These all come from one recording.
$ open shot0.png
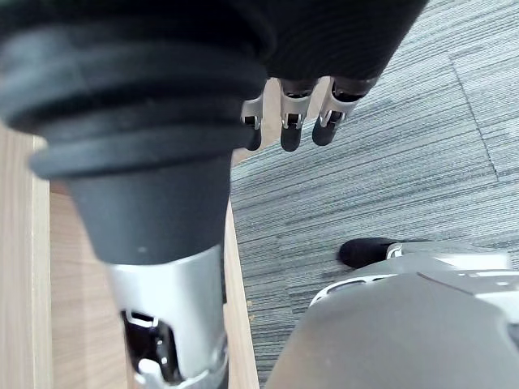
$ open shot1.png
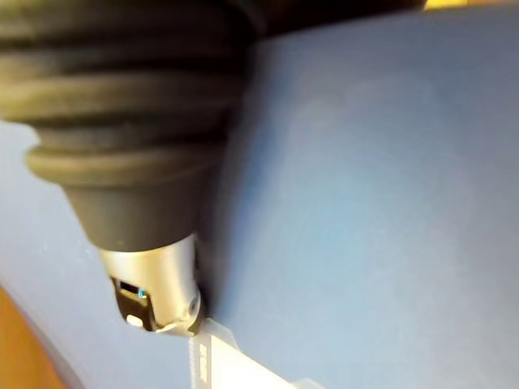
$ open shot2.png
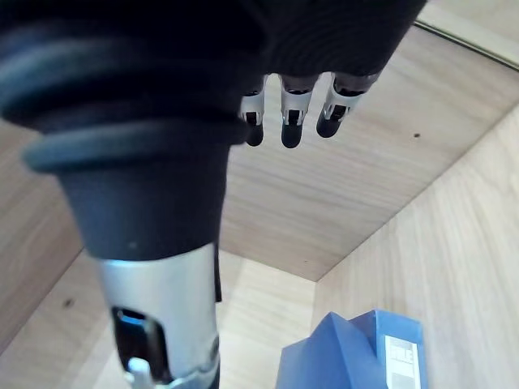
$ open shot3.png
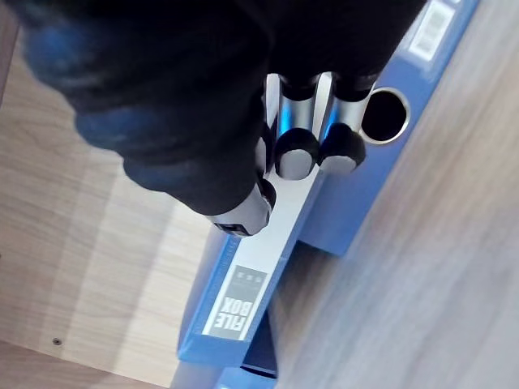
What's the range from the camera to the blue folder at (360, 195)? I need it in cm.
18.4
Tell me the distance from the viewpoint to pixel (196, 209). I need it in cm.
8.1
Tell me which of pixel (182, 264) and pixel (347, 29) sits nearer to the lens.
pixel (347, 29)
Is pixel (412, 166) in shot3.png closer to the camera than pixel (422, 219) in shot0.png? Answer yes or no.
Yes
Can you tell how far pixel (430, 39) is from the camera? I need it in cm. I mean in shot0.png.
58.4
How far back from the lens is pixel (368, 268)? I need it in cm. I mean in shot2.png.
39.6
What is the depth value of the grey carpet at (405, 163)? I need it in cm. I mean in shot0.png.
56.3
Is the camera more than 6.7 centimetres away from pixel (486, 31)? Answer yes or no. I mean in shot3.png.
Yes
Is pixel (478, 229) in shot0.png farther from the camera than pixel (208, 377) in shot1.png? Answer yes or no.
Yes
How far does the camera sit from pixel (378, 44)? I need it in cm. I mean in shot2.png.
7.3
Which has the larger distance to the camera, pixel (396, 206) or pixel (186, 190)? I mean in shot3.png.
pixel (396, 206)
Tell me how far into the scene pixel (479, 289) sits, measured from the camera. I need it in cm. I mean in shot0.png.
9.2
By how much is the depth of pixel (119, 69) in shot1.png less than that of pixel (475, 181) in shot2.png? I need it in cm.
22.7
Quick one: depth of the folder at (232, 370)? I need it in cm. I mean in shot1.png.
10.6
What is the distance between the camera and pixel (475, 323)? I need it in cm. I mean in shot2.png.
21.1
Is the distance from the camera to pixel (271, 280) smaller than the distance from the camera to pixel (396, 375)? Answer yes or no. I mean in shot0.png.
No
